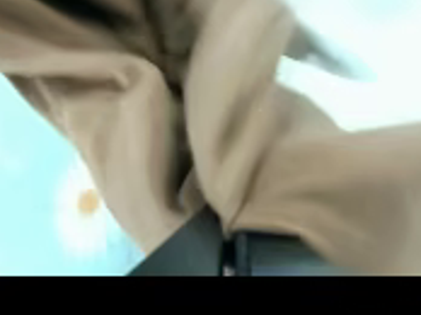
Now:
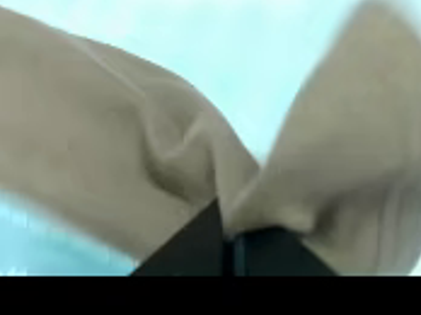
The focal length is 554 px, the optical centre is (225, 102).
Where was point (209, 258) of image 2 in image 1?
on the gripper
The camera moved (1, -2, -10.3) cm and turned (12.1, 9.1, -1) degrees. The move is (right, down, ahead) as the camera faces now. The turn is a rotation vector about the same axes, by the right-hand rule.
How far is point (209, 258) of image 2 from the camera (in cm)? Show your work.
Match in image 1: it moves with the camera, so can't triangulate
Depth ≈ 14.6 cm
